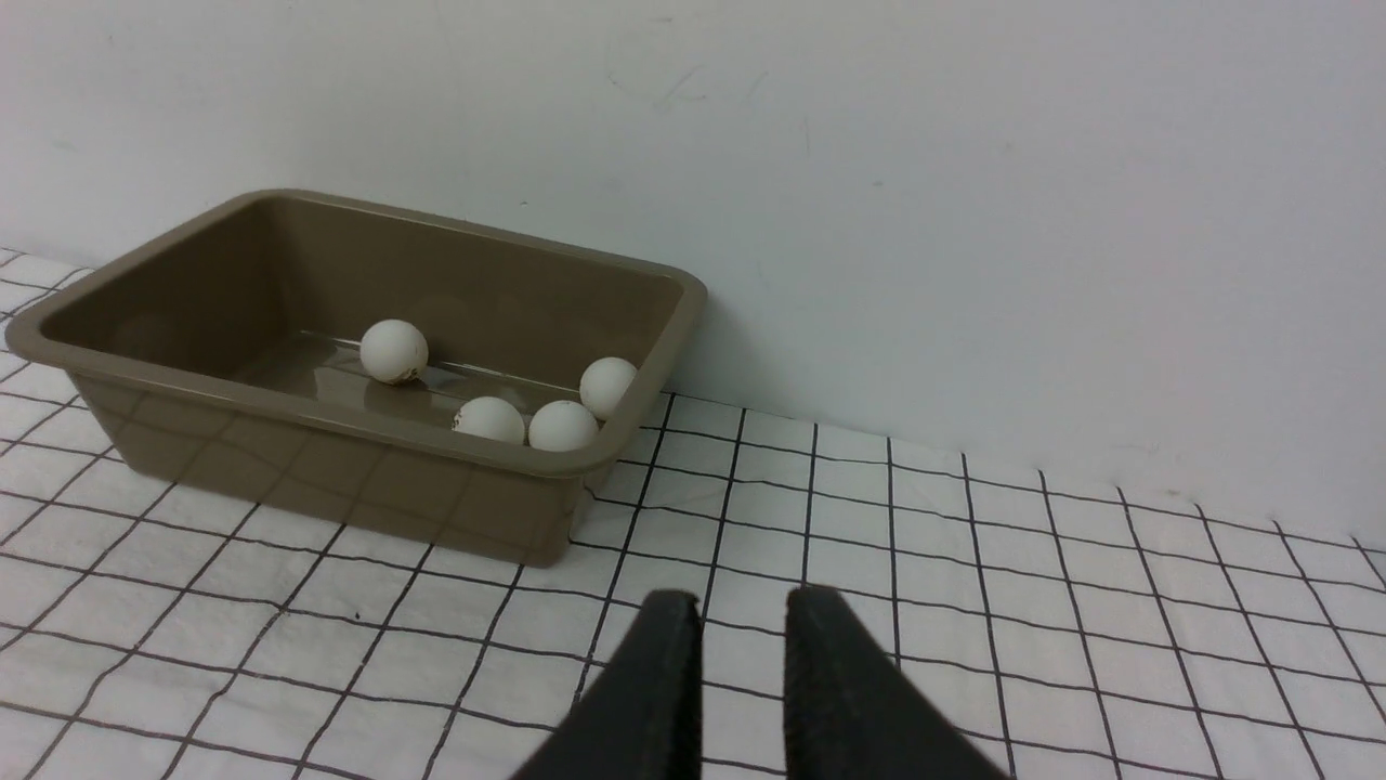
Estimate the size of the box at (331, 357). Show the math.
Actual span ≈ 31.0 cm
Opposite edges: (47, 296), (640, 425)
Span in the image = √((640 − 47)² + (425 − 296)²) = 607 px
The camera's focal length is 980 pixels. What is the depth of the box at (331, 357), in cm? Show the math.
Depth = focal length × actual span / span in the image = 980 × 31.0 / 607 = 50.0 cm
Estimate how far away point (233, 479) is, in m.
0.508
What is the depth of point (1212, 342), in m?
0.571
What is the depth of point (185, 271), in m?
0.572
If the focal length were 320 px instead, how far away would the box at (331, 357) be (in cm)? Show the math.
Depth = focal length × actual span / span in the image = 320 × 31.0 / 607 = 16.3 cm
